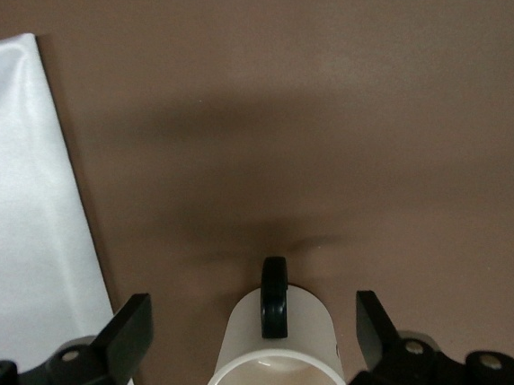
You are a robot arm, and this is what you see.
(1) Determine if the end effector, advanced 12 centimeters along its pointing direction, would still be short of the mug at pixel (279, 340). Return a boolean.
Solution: false
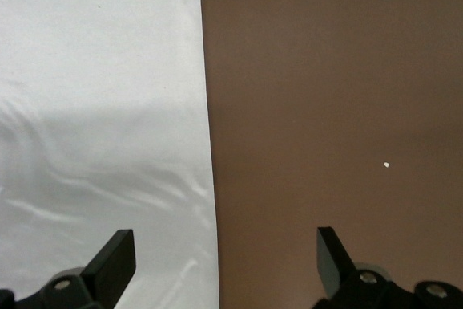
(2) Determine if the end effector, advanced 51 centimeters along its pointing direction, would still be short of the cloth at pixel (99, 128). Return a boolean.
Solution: false
